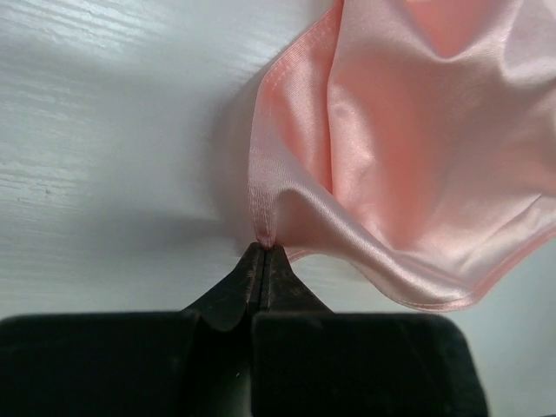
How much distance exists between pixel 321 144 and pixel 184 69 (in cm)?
6.6

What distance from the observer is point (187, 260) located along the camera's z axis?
0.509 feet

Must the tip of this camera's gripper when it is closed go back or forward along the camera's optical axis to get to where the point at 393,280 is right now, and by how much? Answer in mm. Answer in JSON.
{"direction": "forward", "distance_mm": 34}

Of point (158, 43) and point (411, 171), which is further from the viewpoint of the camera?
point (411, 171)

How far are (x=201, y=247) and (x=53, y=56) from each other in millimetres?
89

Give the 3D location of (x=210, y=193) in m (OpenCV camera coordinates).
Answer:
(-0.030, -0.009, 0.147)

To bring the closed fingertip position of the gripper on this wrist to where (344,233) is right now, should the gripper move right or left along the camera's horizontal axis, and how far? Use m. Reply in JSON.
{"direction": "right", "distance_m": 0.036}

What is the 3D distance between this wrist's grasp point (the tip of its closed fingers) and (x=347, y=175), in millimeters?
53

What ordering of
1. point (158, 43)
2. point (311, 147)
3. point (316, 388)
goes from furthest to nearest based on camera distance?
point (311, 147) → point (158, 43) → point (316, 388)

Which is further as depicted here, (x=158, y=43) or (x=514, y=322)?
(x=514, y=322)

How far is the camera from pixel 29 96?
11.3 centimetres

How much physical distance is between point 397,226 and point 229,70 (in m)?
0.12

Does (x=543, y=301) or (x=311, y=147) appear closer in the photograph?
(x=311, y=147)

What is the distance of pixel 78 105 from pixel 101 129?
0.034 ft

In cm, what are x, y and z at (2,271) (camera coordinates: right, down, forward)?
(-10.8, 2.3, 13.0)

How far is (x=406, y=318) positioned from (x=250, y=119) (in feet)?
0.40

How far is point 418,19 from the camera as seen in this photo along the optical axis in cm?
12.4

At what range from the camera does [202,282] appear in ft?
0.53

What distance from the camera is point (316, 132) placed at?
15.2cm

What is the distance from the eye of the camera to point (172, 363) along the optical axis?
3.2cm

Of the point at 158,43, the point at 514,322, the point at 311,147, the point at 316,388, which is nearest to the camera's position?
the point at 316,388

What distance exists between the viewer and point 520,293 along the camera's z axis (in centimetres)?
25.9

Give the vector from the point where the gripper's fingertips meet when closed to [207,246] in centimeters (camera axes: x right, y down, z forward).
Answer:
(-2.8, -0.1, 0.6)

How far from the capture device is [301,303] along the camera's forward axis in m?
0.08

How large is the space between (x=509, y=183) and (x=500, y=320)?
12.9 centimetres

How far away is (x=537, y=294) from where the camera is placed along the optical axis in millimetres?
268

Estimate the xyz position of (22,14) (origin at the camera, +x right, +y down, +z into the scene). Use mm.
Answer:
(-80, -62, 105)
